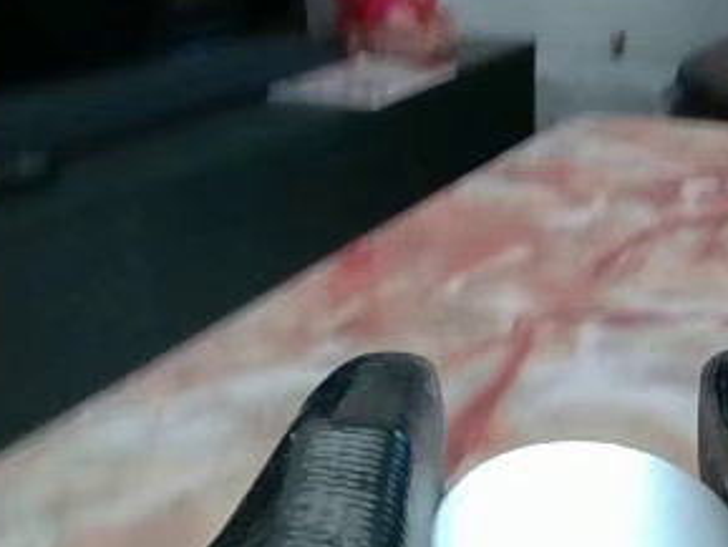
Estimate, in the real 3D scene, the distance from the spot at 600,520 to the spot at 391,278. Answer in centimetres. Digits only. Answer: 43.9
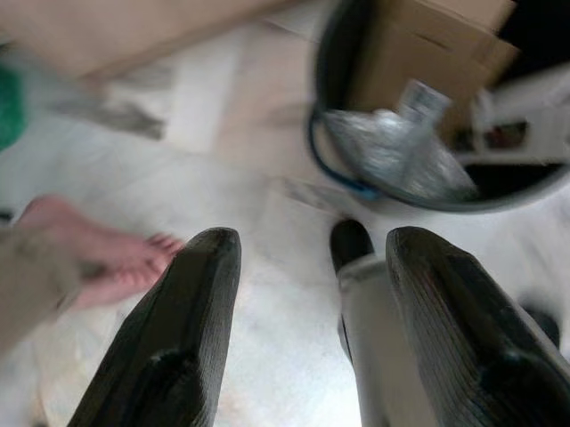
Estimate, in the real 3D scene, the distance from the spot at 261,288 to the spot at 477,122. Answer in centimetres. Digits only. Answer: 40.7
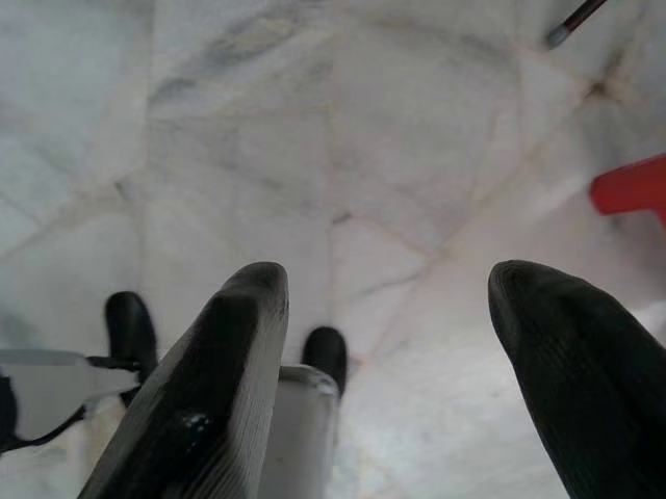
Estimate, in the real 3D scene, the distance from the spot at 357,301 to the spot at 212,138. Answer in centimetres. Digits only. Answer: 35.3
